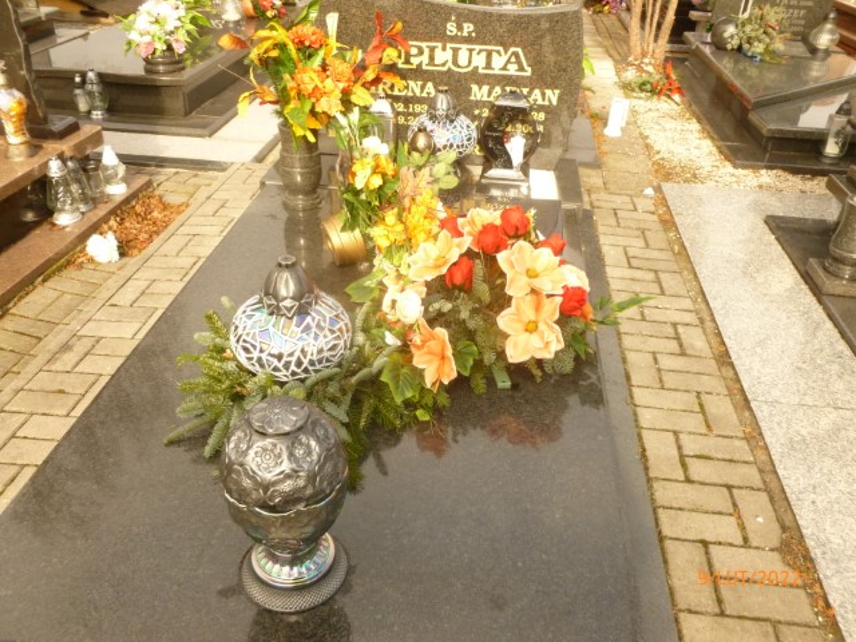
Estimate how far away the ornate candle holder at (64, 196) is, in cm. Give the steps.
Edges: (52, 157), (69, 225)
Real size ≈ 30.0 cm
Size in pixels = √((69 − 52)² + (225 − 157)²) = 70 px
Focal length ≈ 690 px
Distance = focal length × real size ÷ size in pixels = 690 × 30.0 ÷ 70 = 295.7 cm
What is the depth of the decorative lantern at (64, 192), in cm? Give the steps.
Edges: (53, 157), (70, 225)
Real size ≈ 30.0 cm
Size in pixels = √((70 − 53)² + (225 − 157)²) = 70 px
Distance = focal length × real size ÷ size in pixels = 690 × 30.0 ÷ 70 = 295.7 cm
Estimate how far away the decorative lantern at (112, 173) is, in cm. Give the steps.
Edges: (110, 145), (115, 195)
Real size ≈ 23.8 cm
Size in pixels = √((115 − 110)² + (195 − 145)²) = 50 px
Distance = focal length × real size ÷ size in pixels = 690 × 23.8 ÷ 50 = 328.4 cm
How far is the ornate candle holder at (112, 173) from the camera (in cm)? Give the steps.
Edges: (110, 145), (115, 195)
Real size ≈ 23.7 cm
Size in pixels = √((115 − 110)² + (195 − 145)²) = 50 px
Distance = focal length × real size ÷ size in pixels = 690 × 23.7 ÷ 50 = 327.1 cm
